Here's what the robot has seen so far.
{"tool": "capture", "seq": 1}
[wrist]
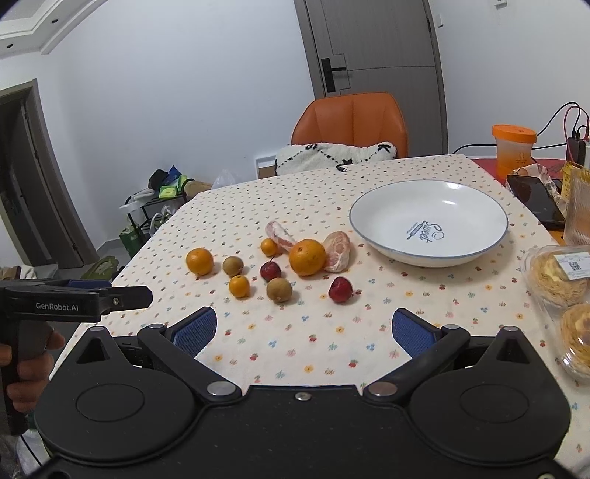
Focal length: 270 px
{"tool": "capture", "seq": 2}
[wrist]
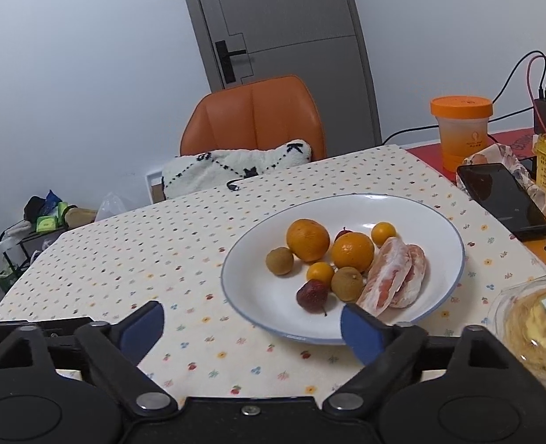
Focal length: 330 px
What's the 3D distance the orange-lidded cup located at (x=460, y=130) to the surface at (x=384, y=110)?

137.9 centimetres.

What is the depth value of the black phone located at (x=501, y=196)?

31.8 centimetres.

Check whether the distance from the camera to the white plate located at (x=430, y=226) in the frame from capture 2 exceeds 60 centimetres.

No.

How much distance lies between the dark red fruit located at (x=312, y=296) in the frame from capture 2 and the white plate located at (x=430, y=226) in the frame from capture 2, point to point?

13.0 centimetres.

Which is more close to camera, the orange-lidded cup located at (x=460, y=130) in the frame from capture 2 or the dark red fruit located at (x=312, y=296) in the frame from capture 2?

The dark red fruit.

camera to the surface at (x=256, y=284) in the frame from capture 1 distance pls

32.4 centimetres.

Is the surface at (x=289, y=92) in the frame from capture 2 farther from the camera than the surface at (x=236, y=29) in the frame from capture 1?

No.

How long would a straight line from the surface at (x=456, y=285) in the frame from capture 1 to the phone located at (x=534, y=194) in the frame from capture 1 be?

27.4 centimetres.

